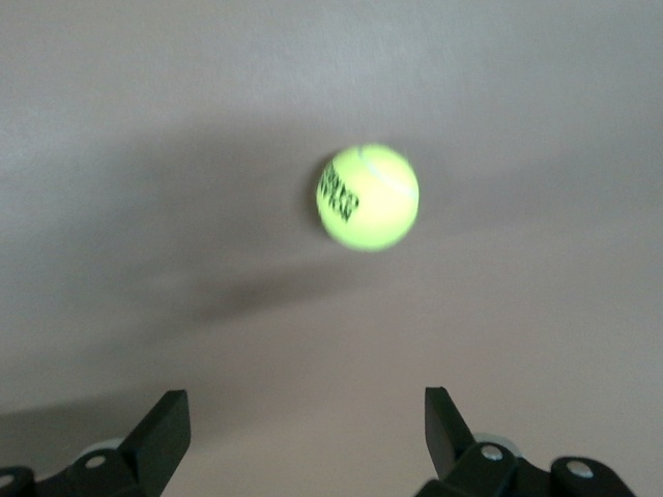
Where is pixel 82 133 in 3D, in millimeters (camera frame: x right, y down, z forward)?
(-169, -79, 267)

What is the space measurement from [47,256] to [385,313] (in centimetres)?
26.2

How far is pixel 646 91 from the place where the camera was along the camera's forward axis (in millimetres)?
288

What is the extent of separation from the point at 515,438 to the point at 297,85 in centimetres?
37.9

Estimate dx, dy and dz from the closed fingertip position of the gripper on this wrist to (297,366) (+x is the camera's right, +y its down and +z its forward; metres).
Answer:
(-0.020, 0.039, 0.178)

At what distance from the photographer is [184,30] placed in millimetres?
251

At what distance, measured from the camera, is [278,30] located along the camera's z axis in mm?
256

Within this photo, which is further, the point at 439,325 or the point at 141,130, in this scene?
the point at 439,325

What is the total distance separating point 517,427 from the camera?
386 mm

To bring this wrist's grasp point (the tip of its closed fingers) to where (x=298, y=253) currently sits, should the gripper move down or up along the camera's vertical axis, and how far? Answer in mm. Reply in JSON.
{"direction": "up", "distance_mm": 57}

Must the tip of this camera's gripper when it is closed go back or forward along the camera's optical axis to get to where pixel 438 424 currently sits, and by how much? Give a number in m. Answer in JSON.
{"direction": "back", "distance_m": 0.036}

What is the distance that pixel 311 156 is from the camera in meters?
0.285

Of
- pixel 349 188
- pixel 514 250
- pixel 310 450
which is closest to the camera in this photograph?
pixel 349 188

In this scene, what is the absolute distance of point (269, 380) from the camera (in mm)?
344

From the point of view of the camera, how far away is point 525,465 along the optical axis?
10.5 centimetres

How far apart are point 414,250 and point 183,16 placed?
8.86 inches

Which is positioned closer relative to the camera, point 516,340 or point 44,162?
point 44,162

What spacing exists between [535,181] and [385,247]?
0.124 metres

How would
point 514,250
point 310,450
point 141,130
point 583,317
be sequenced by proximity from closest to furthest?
point 141,130 → point 514,250 → point 583,317 → point 310,450

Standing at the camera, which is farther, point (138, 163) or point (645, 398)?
point (645, 398)

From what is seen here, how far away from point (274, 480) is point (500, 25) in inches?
16.77

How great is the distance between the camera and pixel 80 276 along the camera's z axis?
300 mm

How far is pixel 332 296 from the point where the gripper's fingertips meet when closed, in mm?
161

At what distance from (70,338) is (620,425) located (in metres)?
0.511

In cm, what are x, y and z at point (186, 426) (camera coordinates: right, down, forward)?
(-5.5, 6.6, 14.8)

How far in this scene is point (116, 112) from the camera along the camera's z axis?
0.264 metres

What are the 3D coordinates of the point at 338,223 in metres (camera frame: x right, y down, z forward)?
(0.003, -0.017, 0.252)
